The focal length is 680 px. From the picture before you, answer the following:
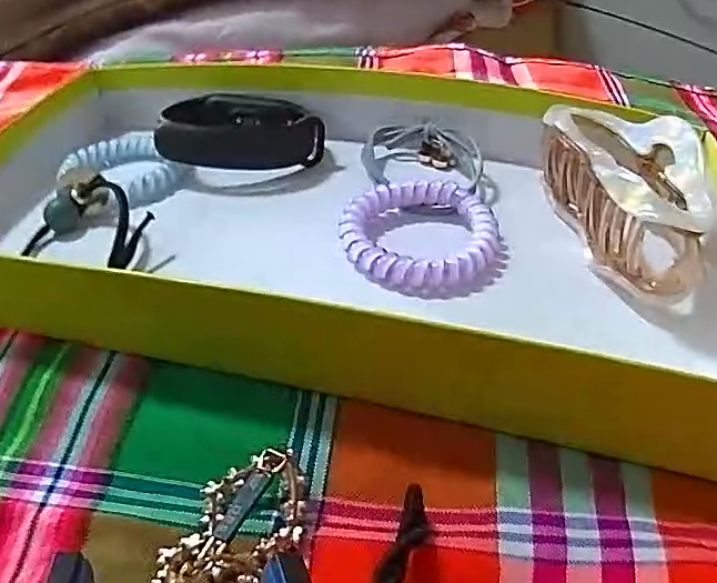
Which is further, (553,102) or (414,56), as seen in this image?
(414,56)

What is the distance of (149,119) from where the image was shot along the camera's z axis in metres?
0.303

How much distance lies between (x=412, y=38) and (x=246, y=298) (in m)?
0.609

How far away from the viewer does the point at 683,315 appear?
0.676 ft

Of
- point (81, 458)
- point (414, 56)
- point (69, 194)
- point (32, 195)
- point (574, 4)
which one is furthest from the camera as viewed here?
point (574, 4)

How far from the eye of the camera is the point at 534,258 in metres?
0.226

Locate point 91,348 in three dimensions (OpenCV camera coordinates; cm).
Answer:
(-7.8, 1.6, 19.1)

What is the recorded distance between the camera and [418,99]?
274 mm

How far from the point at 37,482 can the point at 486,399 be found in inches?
4.47

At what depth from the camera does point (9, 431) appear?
165 mm

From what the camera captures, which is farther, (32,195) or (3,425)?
(32,195)

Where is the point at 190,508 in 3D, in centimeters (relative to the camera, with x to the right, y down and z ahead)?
(-3.8, 5.0, 14.9)

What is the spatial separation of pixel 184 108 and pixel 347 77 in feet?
0.226

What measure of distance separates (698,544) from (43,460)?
168 millimetres

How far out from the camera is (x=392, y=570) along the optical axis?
132mm

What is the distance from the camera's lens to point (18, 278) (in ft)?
0.577

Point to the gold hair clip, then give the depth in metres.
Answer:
(222,580), 0.133 metres

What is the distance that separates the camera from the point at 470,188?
24.5 centimetres
